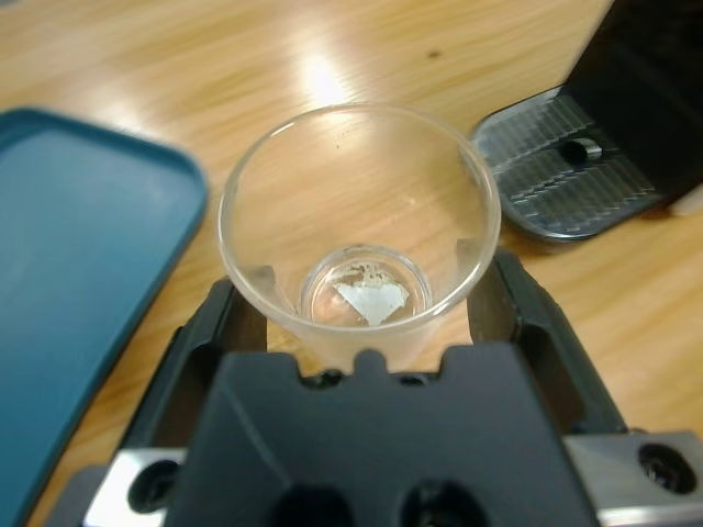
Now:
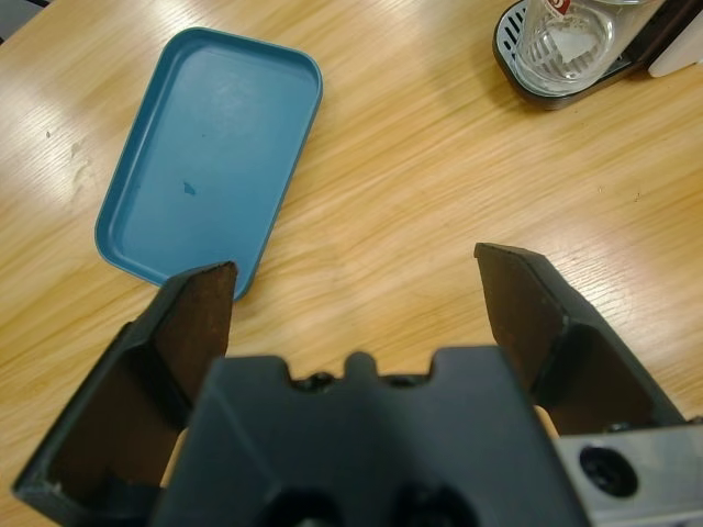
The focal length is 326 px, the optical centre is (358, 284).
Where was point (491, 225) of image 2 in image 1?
hidden
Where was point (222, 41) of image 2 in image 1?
[63, 129]
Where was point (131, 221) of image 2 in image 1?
out of view
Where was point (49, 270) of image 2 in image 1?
out of view
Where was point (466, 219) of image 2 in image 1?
hidden
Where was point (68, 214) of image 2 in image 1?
out of view
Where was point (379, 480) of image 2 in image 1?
on the gripper
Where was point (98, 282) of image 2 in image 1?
out of view
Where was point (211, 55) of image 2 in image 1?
[43, 146]
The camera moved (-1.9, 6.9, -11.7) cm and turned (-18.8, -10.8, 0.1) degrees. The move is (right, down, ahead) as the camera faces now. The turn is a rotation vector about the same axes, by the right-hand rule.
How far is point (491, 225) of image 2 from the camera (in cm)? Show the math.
Same point in image 1: hidden, so can't triangulate
Estimated depth ≈ 25.9 cm
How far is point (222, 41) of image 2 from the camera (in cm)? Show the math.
Same point in image 1: (63, 129)
Lens distortion: small
Without the rotation = (63, 129) rotated by (18.8, 10.8, -0.1) degrees = (109, 9)
Shift in x = 109 − 222 = -113 px
Pixels from centre = 109 − 358 = -249 px
Depth = (focal length × move right − pixels from centre × move ahead) ÷ shift = (326 × (-1.9) − (-249) × (-11.7)) ÷ (-113) = (-619.4 − 2913.3) ÷ (-113) = -3532.7 ÷ (-113) = 31.3 cm
